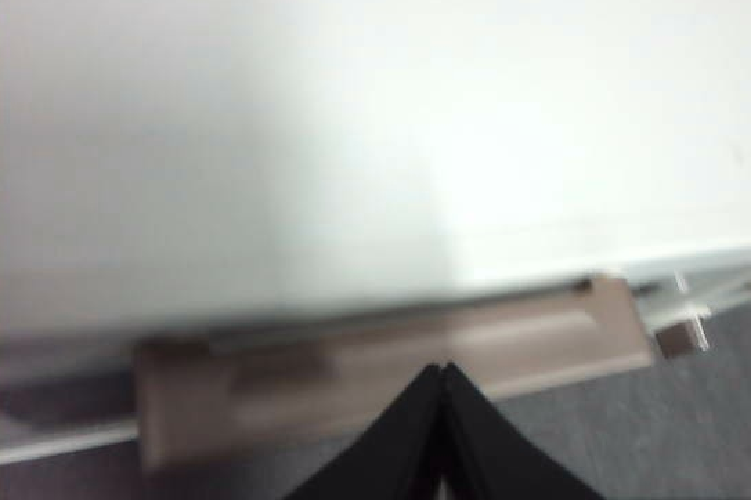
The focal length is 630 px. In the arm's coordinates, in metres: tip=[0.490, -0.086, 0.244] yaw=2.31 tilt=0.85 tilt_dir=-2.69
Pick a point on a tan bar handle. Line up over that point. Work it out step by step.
Tan bar handle: at (390, 373)
Going straight down, the gripper lands at: (414, 429)
Error right in the image: about -0.004 m
Error up in the image: about 0.015 m
Image right, in the arm's axes = (cos(yaw), sin(yaw)) = (cos(2.31), sin(2.31)) = (-0.674, 0.739)
Image up, in the arm's axes = (-sin(yaw), cos(yaw)) = (-0.739, -0.674)
Move = error right * image right + error up * image up = -0.004 * (-0.674, 0.739) + 0.015 * (-0.739, -0.674) = (-0.008, -0.013) m
Target = tip + move = (0.490, -0.086) + (-0.008, -0.013) = (0.482, -0.099) m
Length of the move = sqrt((-0.008)^2 + (-0.013)^2) = 0.015 m
Already lined up (within 0.02 m)? 0.015 < 0.02, so yes
